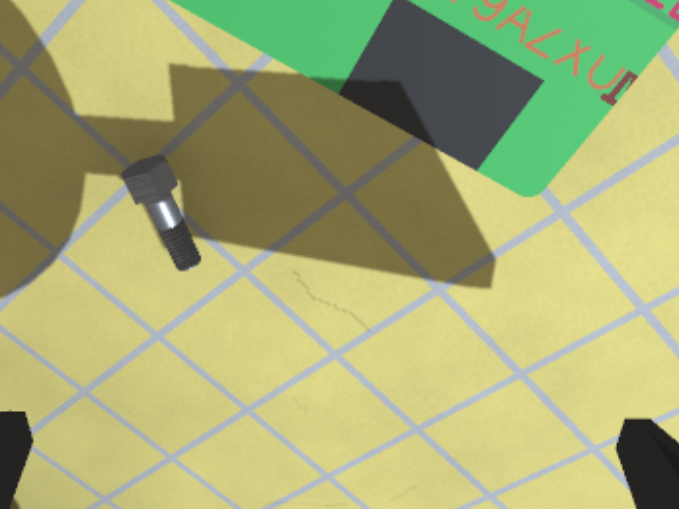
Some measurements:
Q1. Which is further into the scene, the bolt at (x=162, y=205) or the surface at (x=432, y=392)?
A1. the surface at (x=432, y=392)

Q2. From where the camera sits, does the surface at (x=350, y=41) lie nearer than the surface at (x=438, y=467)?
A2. yes

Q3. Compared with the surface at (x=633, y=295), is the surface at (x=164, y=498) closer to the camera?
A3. no

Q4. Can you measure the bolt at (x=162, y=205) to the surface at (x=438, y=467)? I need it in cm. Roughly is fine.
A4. 10 cm

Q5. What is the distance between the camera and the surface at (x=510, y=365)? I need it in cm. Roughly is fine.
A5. 17 cm

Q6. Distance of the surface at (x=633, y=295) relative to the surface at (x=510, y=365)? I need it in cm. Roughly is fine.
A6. 3 cm

